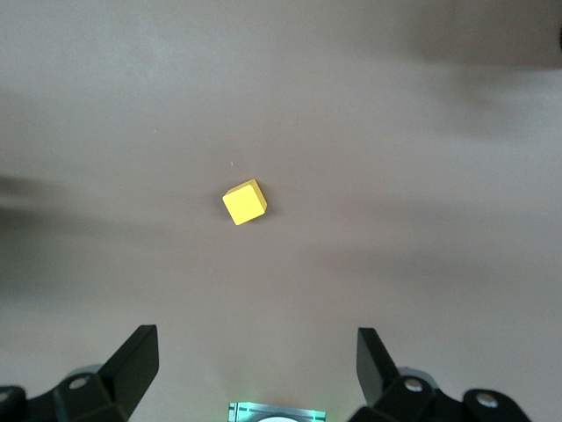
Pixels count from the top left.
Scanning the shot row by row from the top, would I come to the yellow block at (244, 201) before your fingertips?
Yes.
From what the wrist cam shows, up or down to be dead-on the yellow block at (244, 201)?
Shift up.
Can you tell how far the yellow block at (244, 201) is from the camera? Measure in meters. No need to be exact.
0.51 m from the camera.
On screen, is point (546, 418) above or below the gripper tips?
Point (546, 418) appears below the gripper tips in the shot.
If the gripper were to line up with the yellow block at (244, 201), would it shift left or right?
Left!
